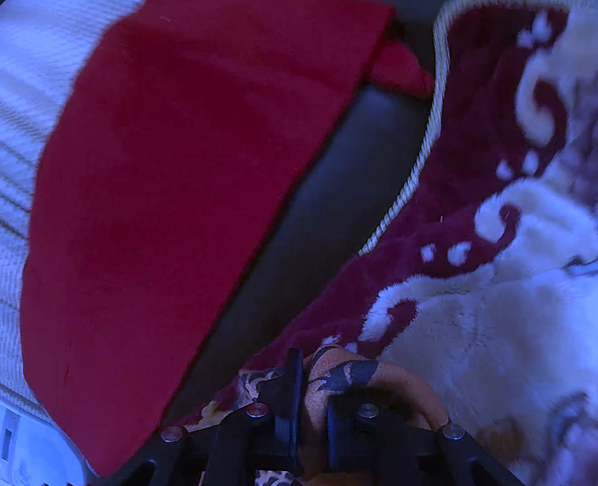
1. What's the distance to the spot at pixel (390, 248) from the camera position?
Roughly 8.5 inches.
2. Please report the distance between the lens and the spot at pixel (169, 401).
Roughly 12.2 inches.
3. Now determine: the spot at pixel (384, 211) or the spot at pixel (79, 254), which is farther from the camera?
The spot at pixel (79, 254).
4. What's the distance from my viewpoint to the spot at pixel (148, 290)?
Roughly 11.2 inches.
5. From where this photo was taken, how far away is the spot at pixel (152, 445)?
Roughly 2.2 inches.
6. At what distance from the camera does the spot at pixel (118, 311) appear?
Roughly 12.1 inches.
